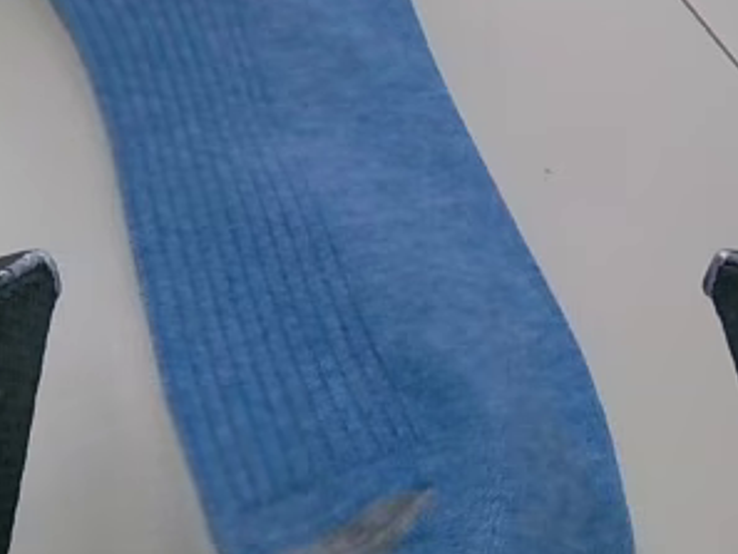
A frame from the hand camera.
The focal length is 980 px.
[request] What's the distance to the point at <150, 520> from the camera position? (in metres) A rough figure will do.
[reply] 0.15 m.
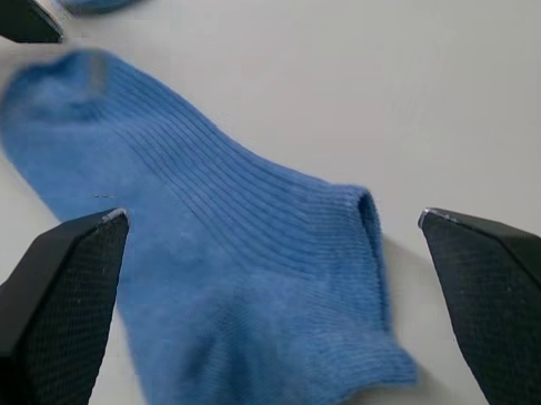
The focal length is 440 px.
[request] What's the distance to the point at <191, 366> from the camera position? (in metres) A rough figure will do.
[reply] 0.13 m.
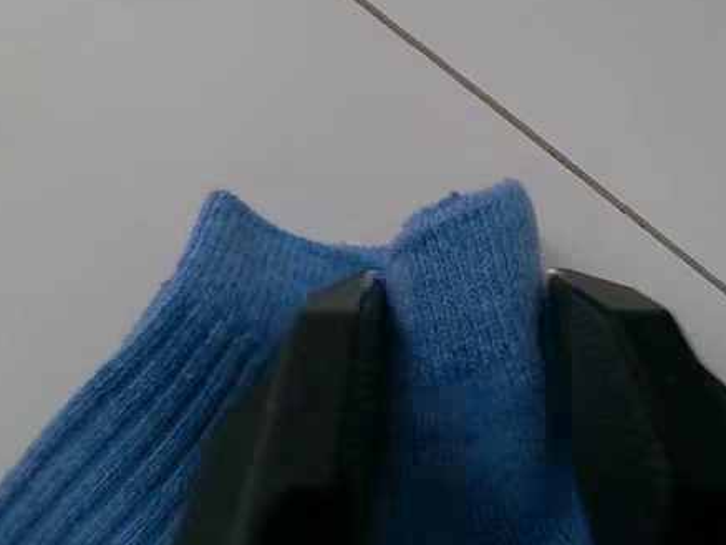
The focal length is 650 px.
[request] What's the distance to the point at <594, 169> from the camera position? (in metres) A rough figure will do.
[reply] 0.13 m.
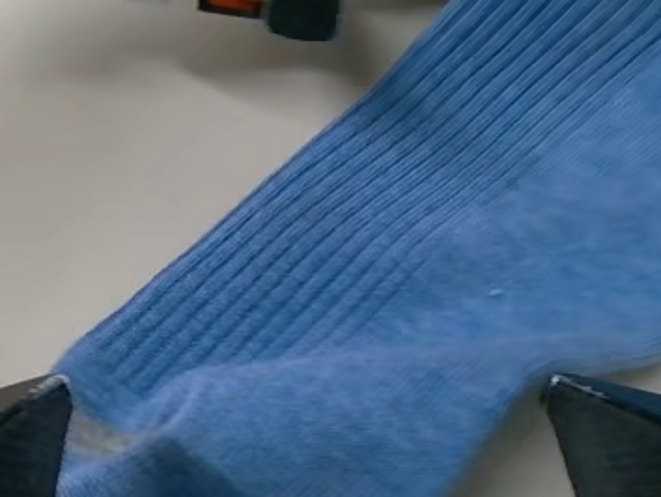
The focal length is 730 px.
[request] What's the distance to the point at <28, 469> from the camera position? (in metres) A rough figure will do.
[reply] 0.08 m.
